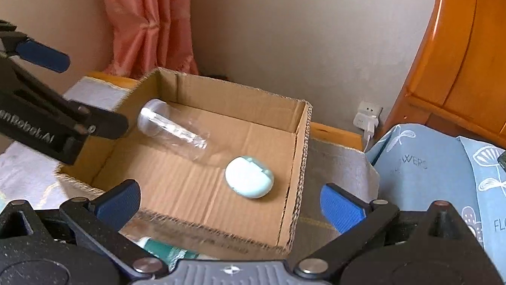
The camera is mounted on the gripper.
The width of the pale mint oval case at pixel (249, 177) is 6.1 centimeters.
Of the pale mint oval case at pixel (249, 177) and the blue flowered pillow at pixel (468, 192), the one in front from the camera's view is the pale mint oval case.
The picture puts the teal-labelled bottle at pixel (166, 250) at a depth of 25.0 centimeters.
